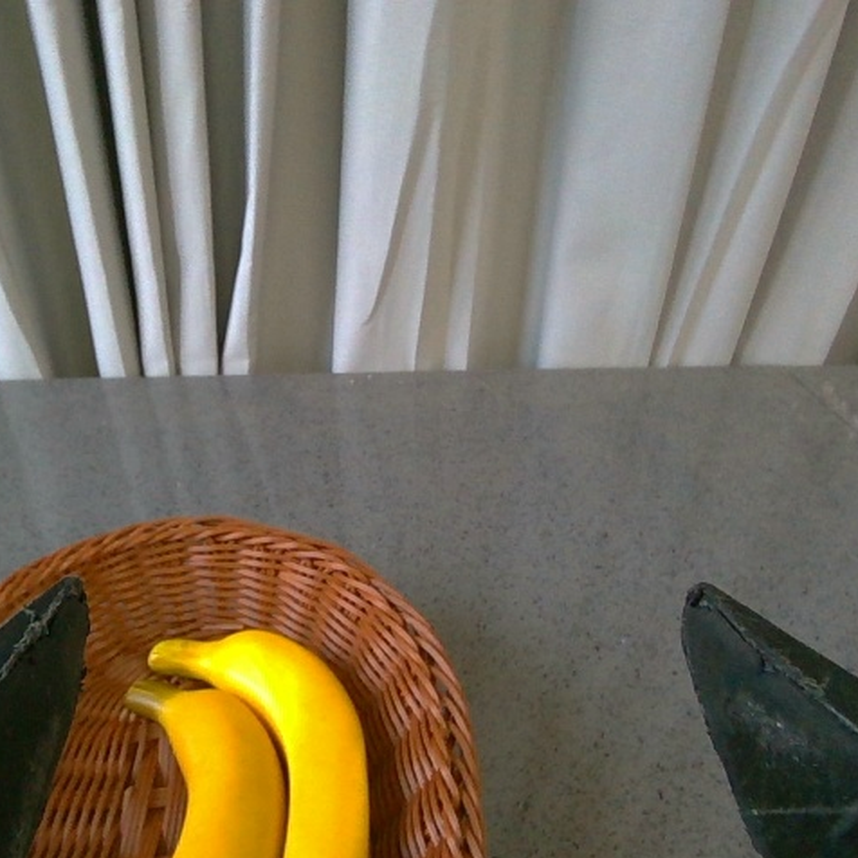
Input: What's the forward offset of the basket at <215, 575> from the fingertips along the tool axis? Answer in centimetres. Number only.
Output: 21.4
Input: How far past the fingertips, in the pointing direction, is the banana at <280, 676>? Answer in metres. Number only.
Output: 0.147
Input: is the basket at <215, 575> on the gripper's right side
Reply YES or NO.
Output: NO
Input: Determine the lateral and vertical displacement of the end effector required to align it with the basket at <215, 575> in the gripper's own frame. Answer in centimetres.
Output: 6.7 left and 17.9 down
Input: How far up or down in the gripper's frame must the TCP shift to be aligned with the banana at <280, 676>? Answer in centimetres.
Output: 18.0 down
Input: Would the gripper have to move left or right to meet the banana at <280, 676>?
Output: left
